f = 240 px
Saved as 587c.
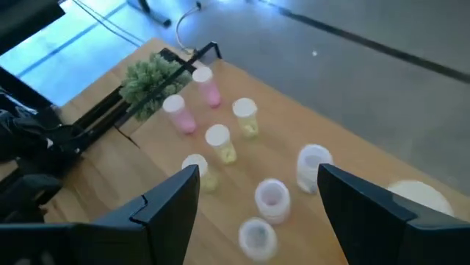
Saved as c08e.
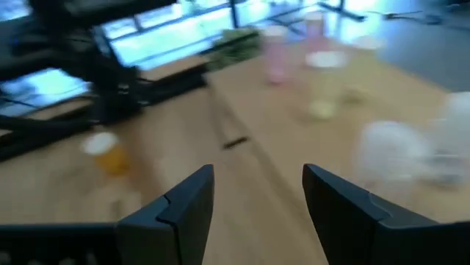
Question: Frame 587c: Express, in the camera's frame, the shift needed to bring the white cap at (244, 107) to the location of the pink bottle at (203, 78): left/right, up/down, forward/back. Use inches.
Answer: left by 2.1 / up by 1.6 / forward by 1.4

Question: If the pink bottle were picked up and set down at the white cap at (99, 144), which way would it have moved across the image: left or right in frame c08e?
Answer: left

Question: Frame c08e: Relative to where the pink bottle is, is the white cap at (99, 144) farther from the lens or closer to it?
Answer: farther

